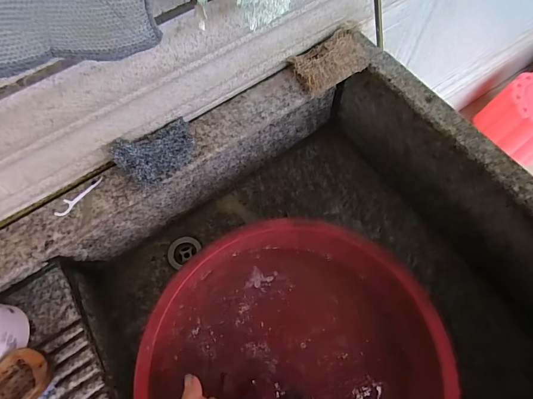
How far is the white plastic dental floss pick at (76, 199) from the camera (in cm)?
43.0
